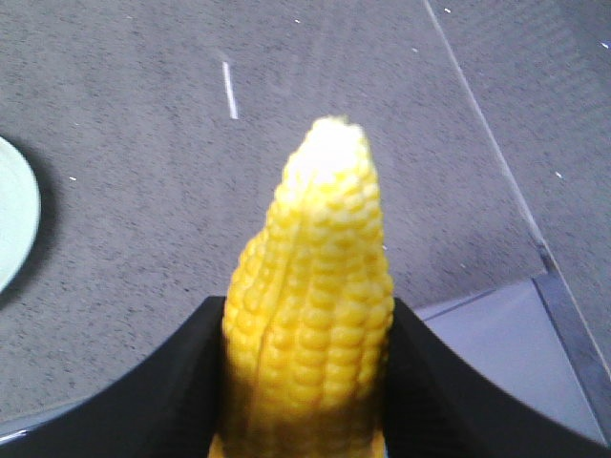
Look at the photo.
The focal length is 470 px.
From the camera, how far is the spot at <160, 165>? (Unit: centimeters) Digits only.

44.0

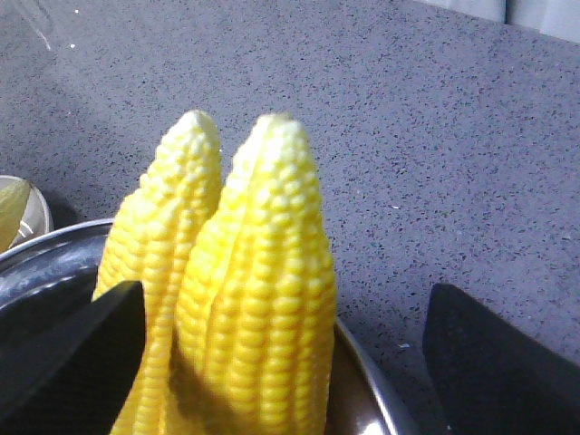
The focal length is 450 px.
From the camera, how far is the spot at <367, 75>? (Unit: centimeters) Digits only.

39.4

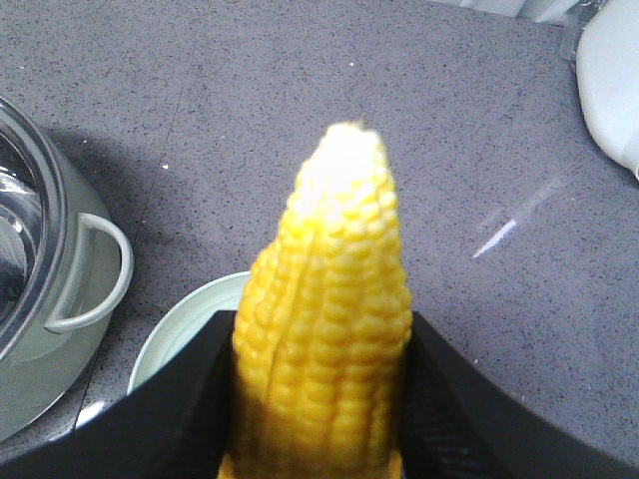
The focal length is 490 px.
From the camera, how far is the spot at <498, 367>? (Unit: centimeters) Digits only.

41.2

